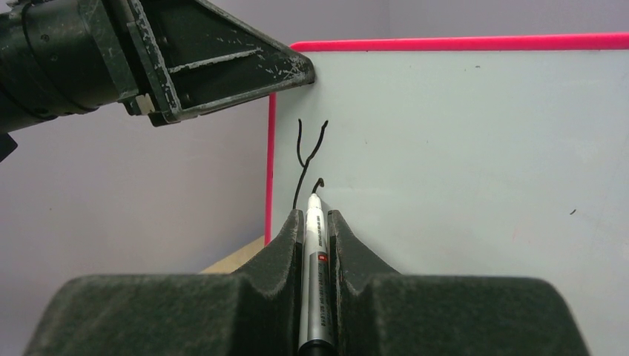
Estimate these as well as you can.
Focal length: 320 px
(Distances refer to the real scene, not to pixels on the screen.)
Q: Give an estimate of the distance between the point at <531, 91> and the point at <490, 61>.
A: 0.02 meters
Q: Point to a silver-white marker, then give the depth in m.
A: <314, 245>, 0.12 meters
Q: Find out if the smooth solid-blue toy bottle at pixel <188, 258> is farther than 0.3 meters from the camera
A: No smooth solid-blue toy bottle in view, so I can't say.
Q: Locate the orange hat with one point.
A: There isn't an orange hat in this view.
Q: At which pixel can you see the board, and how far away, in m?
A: <475, 163>, 0.16 meters
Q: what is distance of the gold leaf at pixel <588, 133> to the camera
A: The camera can't see the gold leaf from here.
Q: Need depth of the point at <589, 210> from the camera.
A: 0.13 meters
